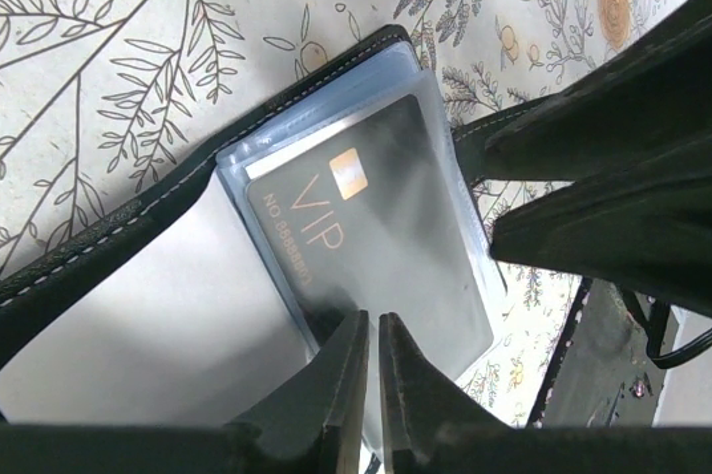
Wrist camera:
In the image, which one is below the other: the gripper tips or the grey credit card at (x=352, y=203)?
The gripper tips
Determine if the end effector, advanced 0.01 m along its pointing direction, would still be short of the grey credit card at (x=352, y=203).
Yes
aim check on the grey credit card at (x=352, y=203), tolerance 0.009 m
No
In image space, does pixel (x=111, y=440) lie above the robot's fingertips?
No
